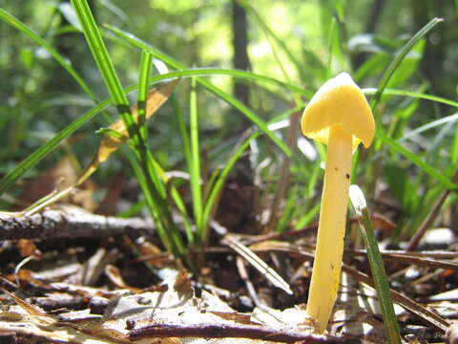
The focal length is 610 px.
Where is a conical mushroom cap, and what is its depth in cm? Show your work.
Position in the image: (339, 112)
Endpoints: (307, 105), (373, 118)
Span in pixels = sqrt((373 - 307)**2 + (118 - 105)**2) = 67 px
Real span ~ 2.1 cm
Depth = focal length * real span / span in pixels = 610 * 2.1 / 67 = 19.1 cm
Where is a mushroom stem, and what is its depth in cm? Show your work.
Position in the image: (331, 227)
Endpoints: (318, 331), (341, 126)
Span in pixels = sqrt((341 - 318)**2 + (331 - 126)**2) = 206 px
Real span ~ 6.6 cm
Depth = focal length * real span / span in pixels = 610 * 6.6 / 206 = 19.5 cm
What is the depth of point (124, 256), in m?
0.285
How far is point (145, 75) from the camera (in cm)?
23.0
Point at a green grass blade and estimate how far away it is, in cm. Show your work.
Position in the image: (204, 83)
Endpoints: (107, 26), (290, 150)
Span in pixels = sqrt((290 - 107)**2 + (150 - 26)**2) = 221 px
Real span ~ 8.8 cm
Depth = focal length * real span / span in pixels = 610 * 8.8 / 221 = 24.3 cm
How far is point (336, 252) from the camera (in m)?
0.197
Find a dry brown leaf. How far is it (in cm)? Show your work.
Position in the image: (122, 128)
Endpoints: (88, 167), (178, 79)
Span in pixels = sqrt((178 - 88)**2 + (167 - 79)**2) = 126 px
Real span ~ 5.1 cm
Depth = focal length * real span / span in pixels = 610 * 5.1 / 126 = 24.7 cm
